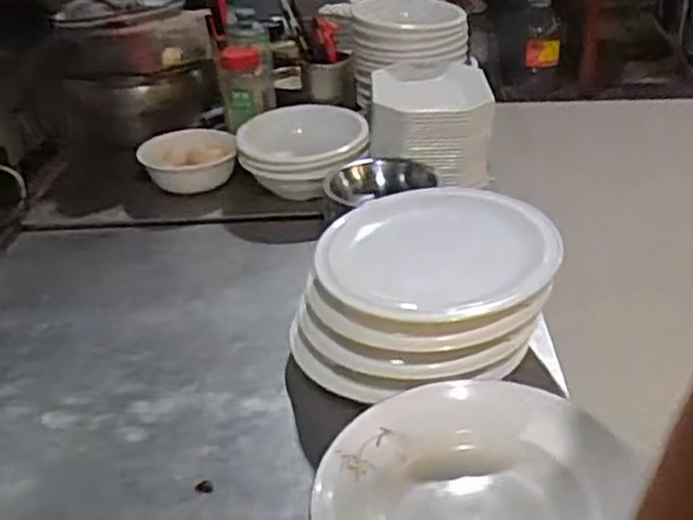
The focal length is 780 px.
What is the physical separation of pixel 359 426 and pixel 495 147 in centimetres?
72.0

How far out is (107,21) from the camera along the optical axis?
1566 mm

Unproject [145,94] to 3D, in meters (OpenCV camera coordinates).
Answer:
(-0.378, -0.318, 1.552)

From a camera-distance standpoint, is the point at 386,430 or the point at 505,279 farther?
the point at 505,279

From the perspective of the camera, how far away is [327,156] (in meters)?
1.312

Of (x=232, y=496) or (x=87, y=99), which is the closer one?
(x=232, y=496)

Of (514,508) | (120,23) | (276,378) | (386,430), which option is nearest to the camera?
(514,508)

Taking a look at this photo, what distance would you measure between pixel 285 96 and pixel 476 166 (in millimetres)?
400

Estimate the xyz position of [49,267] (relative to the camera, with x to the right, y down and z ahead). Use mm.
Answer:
(-449, 11, 1263)

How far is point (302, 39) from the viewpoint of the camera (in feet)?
4.877

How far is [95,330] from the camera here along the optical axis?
3.611 ft

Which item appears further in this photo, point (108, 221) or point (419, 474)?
point (108, 221)

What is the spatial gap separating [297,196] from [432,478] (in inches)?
28.38

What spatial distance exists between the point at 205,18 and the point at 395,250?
79.2 centimetres

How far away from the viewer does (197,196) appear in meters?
1.429

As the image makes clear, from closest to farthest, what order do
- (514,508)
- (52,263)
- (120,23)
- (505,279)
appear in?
(514,508), (505,279), (52,263), (120,23)

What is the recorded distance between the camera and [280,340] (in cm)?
104.3

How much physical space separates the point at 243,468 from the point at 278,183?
2.093 ft

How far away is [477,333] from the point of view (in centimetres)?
85.9

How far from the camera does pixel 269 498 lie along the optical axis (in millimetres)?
825

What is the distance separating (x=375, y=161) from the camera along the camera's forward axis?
4.068ft

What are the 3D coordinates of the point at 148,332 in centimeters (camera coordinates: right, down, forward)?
(-26.2, 9.7, 109.2)

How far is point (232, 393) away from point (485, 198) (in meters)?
0.413
